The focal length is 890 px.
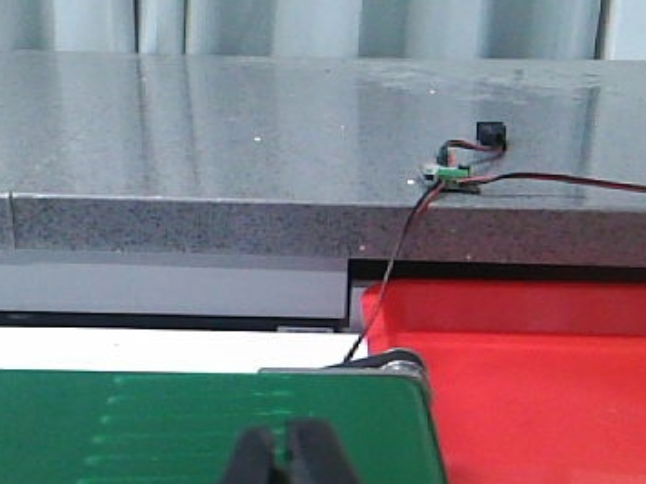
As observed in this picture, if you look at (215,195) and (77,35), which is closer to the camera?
(215,195)

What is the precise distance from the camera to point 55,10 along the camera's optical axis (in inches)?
44.37

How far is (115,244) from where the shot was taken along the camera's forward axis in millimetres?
582

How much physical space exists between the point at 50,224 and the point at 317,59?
59.0cm

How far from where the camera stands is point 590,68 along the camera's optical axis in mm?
1084

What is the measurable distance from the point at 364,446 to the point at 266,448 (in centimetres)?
26.4

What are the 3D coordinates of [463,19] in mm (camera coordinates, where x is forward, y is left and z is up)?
(1144, -175, 280)

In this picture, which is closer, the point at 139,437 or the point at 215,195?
the point at 139,437

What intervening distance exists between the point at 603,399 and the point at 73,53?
2.690 feet

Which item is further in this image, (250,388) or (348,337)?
(348,337)

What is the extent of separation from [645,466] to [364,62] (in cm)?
69.8

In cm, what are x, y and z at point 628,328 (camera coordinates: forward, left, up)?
(60.9, -20.2, -5.7)

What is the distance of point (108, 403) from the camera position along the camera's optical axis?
38.4 centimetres

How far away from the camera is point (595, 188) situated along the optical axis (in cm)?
61.6

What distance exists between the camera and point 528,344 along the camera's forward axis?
600 mm

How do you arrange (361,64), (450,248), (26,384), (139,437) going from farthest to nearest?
(361,64)
(450,248)
(26,384)
(139,437)

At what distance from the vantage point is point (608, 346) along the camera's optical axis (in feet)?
1.968

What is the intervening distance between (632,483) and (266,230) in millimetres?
260

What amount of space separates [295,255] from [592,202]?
193 millimetres

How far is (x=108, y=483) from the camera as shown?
332 mm

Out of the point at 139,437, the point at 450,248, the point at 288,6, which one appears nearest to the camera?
the point at 139,437

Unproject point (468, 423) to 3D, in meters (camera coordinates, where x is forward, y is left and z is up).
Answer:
(0.506, -0.081, -0.101)

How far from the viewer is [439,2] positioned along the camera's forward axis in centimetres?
115.0
